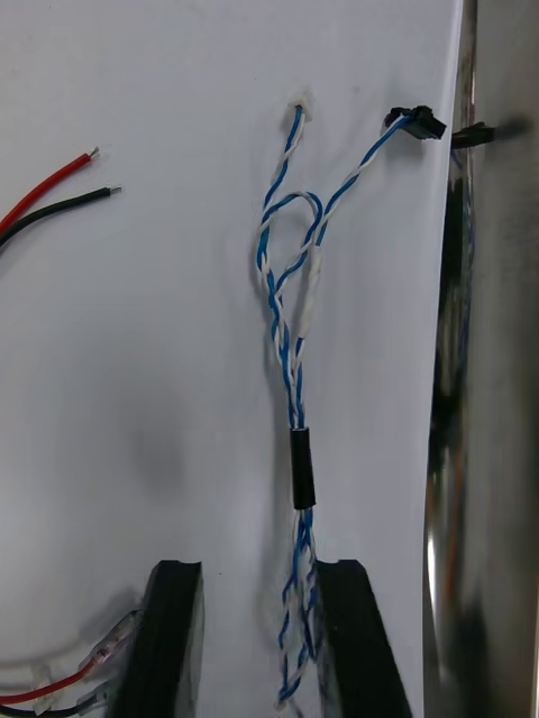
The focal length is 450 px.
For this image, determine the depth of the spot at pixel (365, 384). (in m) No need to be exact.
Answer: 0.12 m
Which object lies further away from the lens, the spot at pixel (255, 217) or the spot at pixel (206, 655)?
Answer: the spot at pixel (206, 655)
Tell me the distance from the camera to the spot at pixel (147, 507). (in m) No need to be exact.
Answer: 0.13 m
